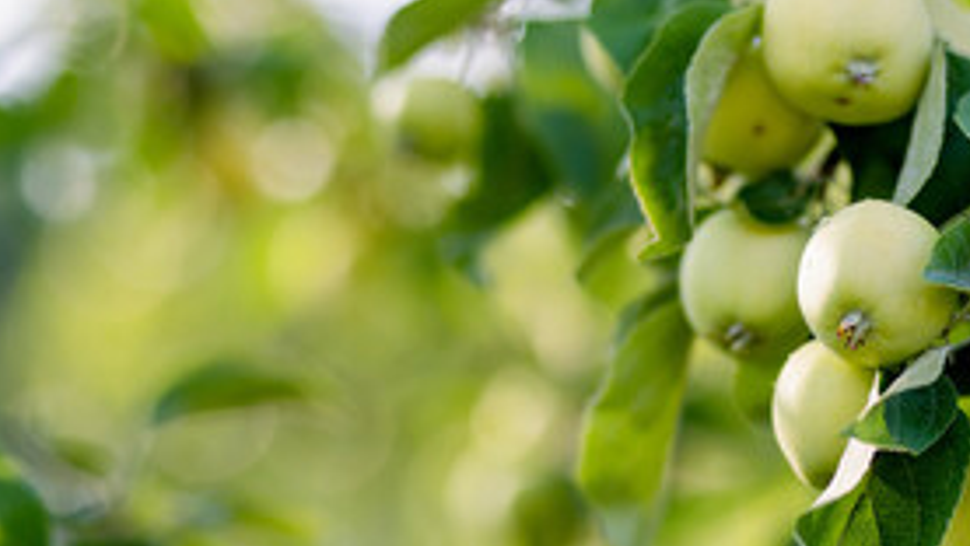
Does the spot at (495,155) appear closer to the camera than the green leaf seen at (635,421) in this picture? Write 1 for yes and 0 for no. 0
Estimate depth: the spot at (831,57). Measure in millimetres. 753 mm.
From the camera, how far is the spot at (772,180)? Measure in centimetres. 80.4 cm.
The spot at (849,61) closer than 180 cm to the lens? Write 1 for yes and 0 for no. 1
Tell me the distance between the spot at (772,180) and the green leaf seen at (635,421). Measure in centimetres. 8.6 cm.
